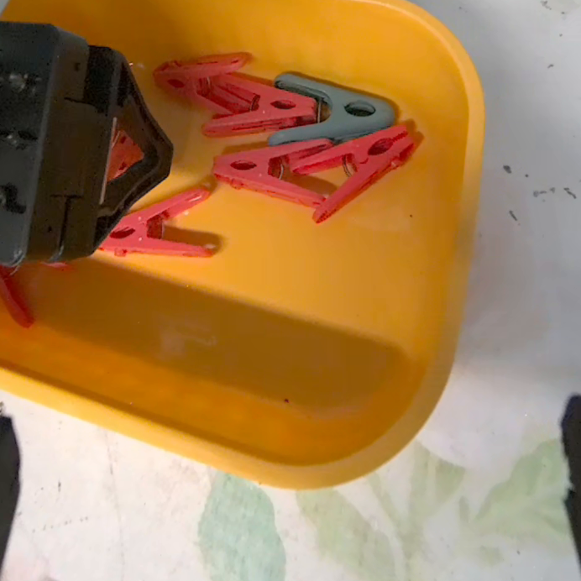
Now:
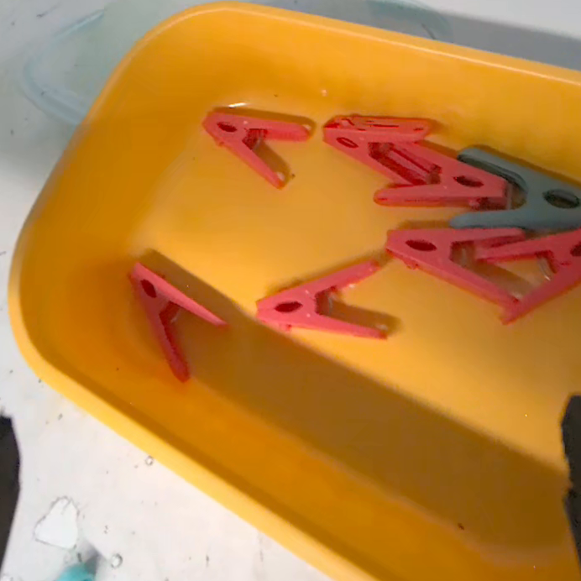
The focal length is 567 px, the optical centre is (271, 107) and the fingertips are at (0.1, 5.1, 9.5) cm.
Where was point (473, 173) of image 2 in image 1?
[286, 97]
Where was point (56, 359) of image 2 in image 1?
out of view
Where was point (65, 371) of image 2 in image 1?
out of view
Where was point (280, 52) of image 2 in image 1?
[103, 1]
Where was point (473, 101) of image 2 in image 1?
[283, 30]
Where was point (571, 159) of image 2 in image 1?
[366, 73]
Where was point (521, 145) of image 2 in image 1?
[325, 67]
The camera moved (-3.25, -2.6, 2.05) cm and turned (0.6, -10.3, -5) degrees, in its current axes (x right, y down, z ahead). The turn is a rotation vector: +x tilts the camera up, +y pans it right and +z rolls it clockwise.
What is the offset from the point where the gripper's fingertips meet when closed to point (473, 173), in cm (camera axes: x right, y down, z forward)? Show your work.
Same point in image 1: (286, 97)
Lens distortion: small
Corrected for the turn = (286, 97) rotated by (-0.6, 10.3, 5) degrees = (390, 109)
Parallax in x = 390 − 473 = -83 px
Pixels from centre = 390 − 271 = 119 px
Depth = (focal length × move right − pixels from centre × move ahead) / parallax = (567 × (-3.25) − 119 × 2.05) / (-83) = (-1842.75 − 243.95) / (-83) = -2086.7 / (-83) = 25.1 cm
Right of the camera ≈ 8.9 cm
Down from the camera ≈ 2.7 cm
Offset = (right, down, depth) − fingertips = (8.9, 2.7, 25.1) − (0.1, 5.1, 9.5) = (8.8, -2.4, 15.6) cm
Between the fingers? no
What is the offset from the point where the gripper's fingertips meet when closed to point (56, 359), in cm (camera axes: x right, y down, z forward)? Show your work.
Same point in image 1: out of view, so can't triangulate
Estimated depth ≈ 21.4 cm
Right of the camera ≈ -8.2 cm
Down from the camera ≈ 8.9 cm
Offset = (right, down, depth) − fingertips = (-8.2, 8.9, 21.4) − (0.1, 5.1, 9.5) = (-8.3, 3.8, 11.9) cm
Between the fingers? no
